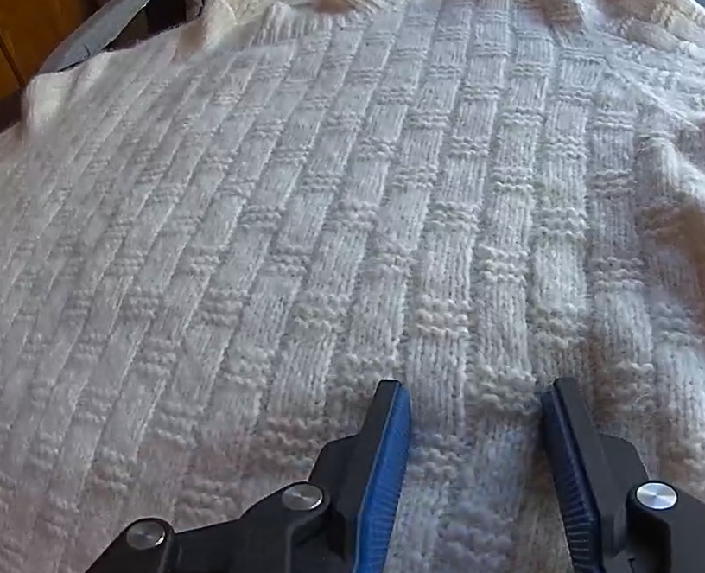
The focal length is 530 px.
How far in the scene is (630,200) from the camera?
0.145 metres

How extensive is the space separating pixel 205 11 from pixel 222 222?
224 mm

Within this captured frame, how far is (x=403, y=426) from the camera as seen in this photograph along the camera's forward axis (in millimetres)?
113

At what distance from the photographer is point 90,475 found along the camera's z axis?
135 millimetres

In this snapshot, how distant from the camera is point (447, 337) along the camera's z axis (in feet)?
0.438

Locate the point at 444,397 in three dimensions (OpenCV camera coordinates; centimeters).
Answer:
(2.1, 2.6, 12.3)

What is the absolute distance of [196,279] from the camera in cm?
17.3

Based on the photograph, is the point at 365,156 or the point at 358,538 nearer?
the point at 358,538

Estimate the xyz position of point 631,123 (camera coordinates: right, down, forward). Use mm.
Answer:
(102, -62, 172)

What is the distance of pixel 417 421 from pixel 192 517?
6.2 centimetres

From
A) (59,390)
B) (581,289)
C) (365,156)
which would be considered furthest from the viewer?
(365,156)

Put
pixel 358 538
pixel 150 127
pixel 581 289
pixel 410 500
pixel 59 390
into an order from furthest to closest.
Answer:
1. pixel 150 127
2. pixel 59 390
3. pixel 581 289
4. pixel 410 500
5. pixel 358 538

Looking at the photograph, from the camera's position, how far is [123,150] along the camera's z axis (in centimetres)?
26.0

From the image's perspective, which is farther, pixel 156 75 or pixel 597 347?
pixel 156 75

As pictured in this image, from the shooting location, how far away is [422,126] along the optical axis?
0.658 feet

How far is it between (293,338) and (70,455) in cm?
8.2

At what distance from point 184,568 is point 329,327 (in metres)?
0.082

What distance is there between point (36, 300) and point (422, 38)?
8.74 inches

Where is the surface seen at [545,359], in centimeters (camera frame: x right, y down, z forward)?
(4.6, 1.8, 12.1)

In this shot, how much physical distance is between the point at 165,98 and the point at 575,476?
0.953 feet

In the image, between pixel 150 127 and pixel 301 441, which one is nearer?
pixel 301 441

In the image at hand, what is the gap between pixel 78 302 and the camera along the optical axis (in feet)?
0.611

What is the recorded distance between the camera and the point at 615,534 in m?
0.067
